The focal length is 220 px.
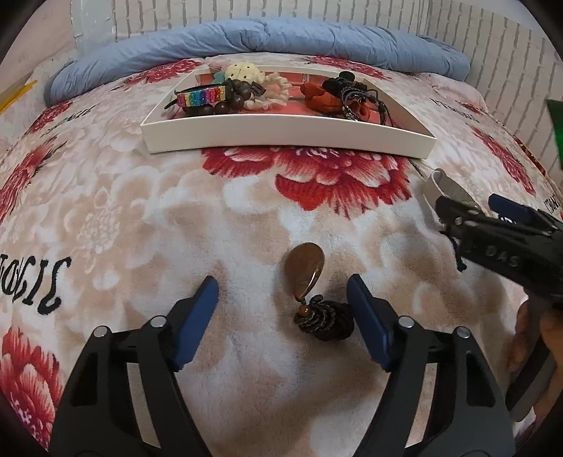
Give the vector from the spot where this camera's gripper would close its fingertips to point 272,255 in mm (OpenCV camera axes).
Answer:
(-6, -15, 5)

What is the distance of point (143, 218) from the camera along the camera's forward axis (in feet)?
0.47

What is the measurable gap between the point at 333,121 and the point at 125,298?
0.722 ft

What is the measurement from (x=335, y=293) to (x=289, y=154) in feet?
0.46

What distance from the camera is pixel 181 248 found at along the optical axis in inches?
5.22

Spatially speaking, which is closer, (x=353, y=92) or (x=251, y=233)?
(x=251, y=233)

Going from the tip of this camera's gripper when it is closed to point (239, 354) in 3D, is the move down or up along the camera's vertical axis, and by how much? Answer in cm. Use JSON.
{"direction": "down", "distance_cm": 3.3}

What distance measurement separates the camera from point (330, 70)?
1.442 ft

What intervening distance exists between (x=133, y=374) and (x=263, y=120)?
0.21 m

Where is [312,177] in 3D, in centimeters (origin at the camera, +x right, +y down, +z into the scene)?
(2.7, -4.0, 18.2)

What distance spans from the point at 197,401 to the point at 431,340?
11.1cm

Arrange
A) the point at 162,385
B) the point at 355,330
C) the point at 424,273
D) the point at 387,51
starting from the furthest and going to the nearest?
the point at 387,51
the point at 424,273
the point at 355,330
the point at 162,385

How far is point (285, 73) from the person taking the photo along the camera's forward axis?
0.33 m

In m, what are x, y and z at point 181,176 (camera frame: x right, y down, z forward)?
(-0.087, -0.041, 0.173)

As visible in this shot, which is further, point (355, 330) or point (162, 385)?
point (355, 330)

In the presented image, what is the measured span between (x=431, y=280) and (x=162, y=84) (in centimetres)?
56.1

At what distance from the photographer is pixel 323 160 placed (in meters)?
0.20

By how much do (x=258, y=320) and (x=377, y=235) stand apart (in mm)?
103

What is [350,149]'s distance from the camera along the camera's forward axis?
22.2 centimetres

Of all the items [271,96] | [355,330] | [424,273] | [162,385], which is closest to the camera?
[162,385]

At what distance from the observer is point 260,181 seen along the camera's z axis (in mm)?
175

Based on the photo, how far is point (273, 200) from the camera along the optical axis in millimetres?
164

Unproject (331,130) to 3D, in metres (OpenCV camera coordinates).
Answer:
(0.049, -0.090, 0.193)

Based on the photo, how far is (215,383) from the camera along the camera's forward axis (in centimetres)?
8.5

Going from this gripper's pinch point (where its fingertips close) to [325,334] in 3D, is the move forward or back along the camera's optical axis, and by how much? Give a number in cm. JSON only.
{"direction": "back", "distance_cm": 3.4}

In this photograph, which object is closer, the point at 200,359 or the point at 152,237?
the point at 200,359

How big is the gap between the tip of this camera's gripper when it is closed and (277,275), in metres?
0.005
